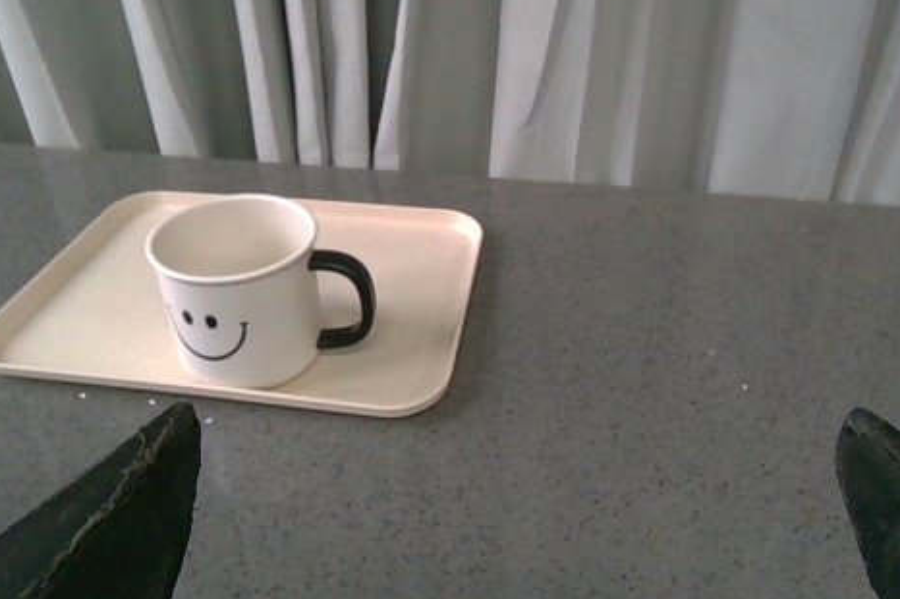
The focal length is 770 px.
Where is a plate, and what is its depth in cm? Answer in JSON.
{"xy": [72, 315], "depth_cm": 51.7}
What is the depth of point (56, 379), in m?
0.459
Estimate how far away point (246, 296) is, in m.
0.405
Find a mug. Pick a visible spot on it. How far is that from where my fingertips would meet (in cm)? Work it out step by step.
Where the fingertips would meet: pixel (517, 429), depth ≈ 10.0 cm
Mug: pixel (234, 290), depth ≈ 40.1 cm
Forward = object depth − fingertip depth = 40.1 − 10.0 = 30.1 cm
Right of the fingertips ≈ -12.4 cm
Down from the fingertips ≈ -0.5 cm
Distance = √(forward² + right² + down²) = √(30.1² + (-12.4)² + (-0.5)²) = 32.6 cm
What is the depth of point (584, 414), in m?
0.438
